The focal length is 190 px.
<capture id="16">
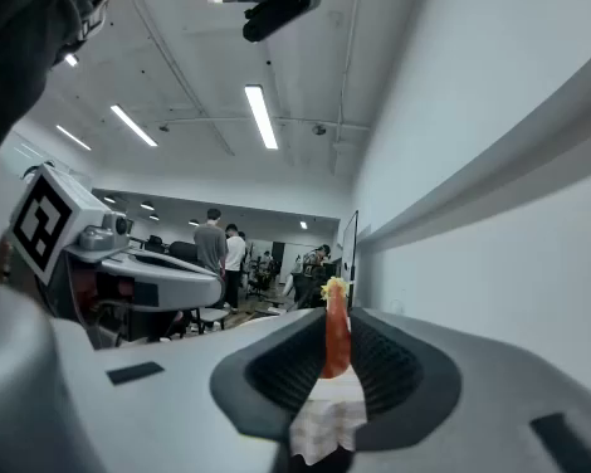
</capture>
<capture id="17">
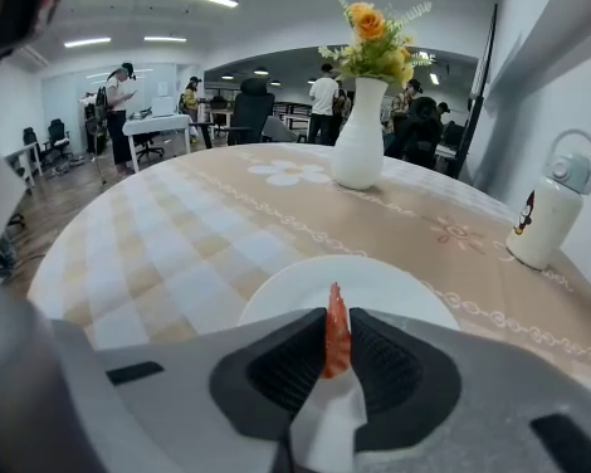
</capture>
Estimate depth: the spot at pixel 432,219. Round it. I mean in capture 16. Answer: 36in
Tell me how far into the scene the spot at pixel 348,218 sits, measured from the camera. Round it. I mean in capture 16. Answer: 142in
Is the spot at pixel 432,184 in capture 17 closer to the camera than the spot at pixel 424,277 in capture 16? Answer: yep
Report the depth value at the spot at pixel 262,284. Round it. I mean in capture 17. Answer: 6in
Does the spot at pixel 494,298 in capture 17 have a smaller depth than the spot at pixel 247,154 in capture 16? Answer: yep
